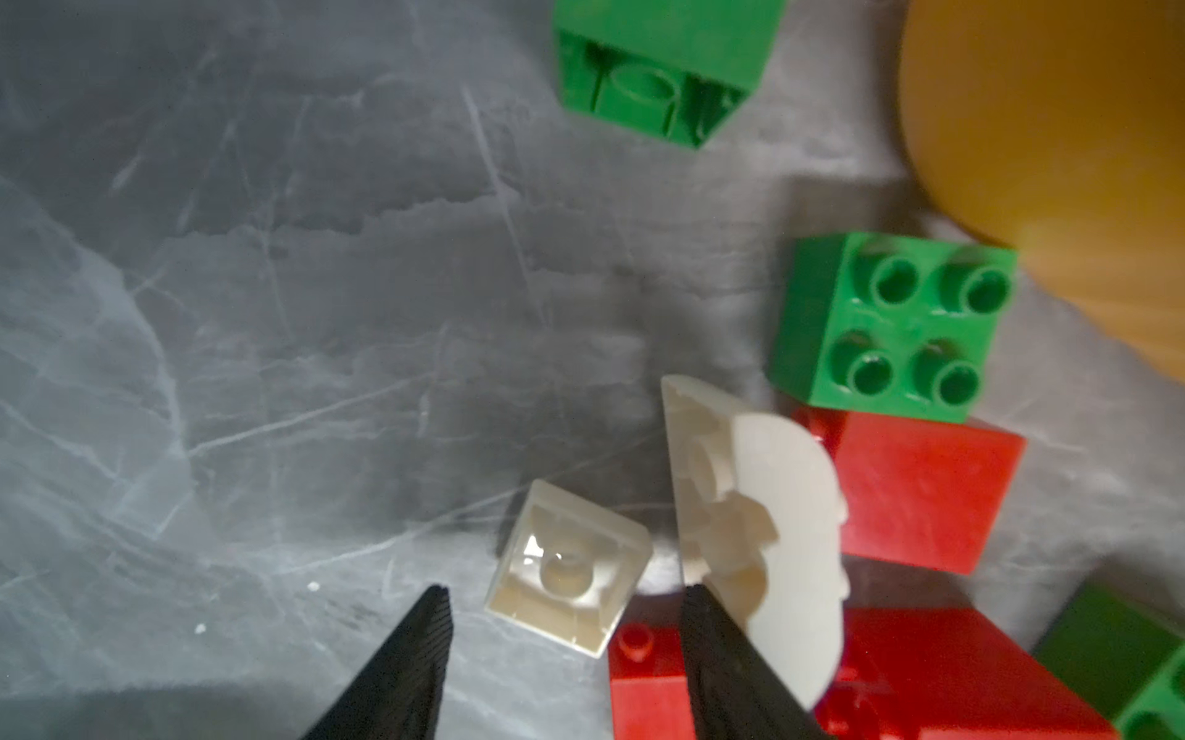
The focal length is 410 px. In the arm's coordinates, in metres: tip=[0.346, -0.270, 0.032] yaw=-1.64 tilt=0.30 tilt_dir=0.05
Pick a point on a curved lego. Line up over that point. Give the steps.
Curved lego: pixel (789, 544)
Spot straight below the gripper: (570, 579)
Error right in the picture ≈ 0.038 m
Error up in the picture ≈ 0.026 m
Picture right, in the arm's axes = (cos(yaw), sin(yaw)) = (cos(-1.64), sin(-1.64)) = (-0.069, -0.998)
Picture up, in the arm's axes = (-sin(yaw), cos(yaw)) = (0.998, -0.069)
Move = error right · picture right + error up · picture up = 0.038 · (-0.069, -0.998) + 0.026 · (0.998, -0.069) = (0.023, -0.040) m
Target = tip + move = (0.346, -0.270) + (0.023, -0.040) = (0.369, -0.310) m
Distance to move = √(0.023² + (-0.040)²) = 0.046 m
Lined up before the move (within 0.02 m)? 0.046 ≥ 0.02, so no
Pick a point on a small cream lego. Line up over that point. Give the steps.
Small cream lego: pixel (568, 563)
Spot straight below the gripper: (570, 579)
Error right in the picture ≈ -0.001 m
Error up in the picture ≈ 0.004 m
Picture right, in the arm's axes = (cos(yaw), sin(yaw)) = (cos(-1.64), sin(-1.64)) = (-0.069, -0.998)
Picture up, in the arm's axes = (-sin(yaw), cos(yaw)) = (0.998, -0.069)
Move = error right · picture right + error up · picture up = -0.001 · (-0.069, -0.998) + 0.004 · (0.998, -0.069) = (0.004, 0.001) m
Target = tip + move = (0.346, -0.270) + (0.004, 0.001) = (0.350, -0.269) m
Distance to move = √(0.004² + 0.001²) = 0.004 m
Lined up before the move (within 0.02 m)? 0.004 < 0.02, so yes
